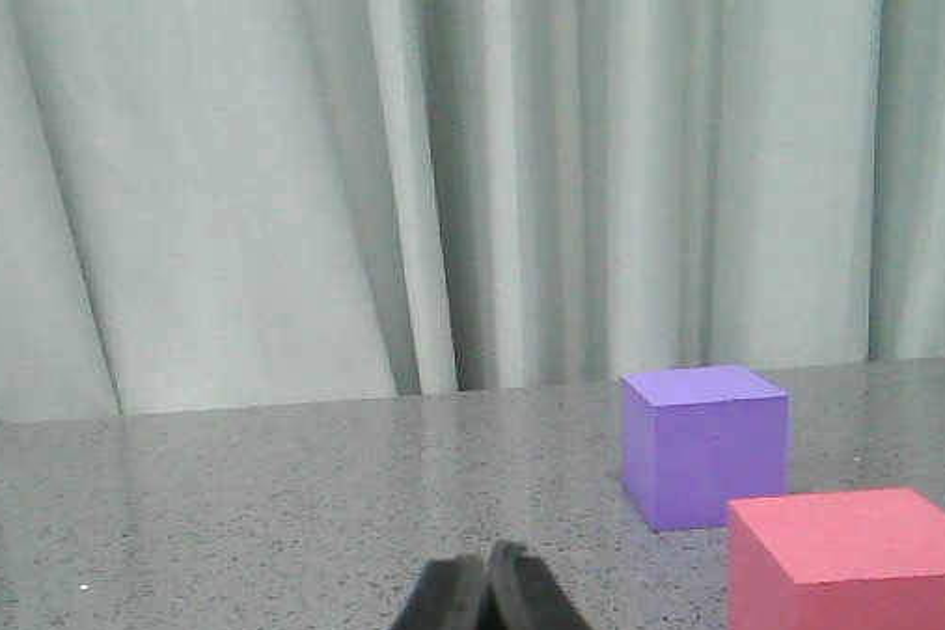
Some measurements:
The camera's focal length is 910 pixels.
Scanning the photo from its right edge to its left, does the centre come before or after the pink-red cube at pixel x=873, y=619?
after

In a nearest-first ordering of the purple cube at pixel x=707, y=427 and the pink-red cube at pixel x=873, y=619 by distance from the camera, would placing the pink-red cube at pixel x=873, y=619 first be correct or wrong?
correct

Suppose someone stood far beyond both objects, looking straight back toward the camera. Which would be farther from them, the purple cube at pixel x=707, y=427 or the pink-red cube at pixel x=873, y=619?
the pink-red cube

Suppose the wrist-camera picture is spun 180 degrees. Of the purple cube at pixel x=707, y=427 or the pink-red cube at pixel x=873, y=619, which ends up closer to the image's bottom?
the purple cube

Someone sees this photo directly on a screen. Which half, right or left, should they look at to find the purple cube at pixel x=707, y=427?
right

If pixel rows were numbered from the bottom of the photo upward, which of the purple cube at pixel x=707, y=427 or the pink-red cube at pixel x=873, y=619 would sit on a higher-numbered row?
the purple cube

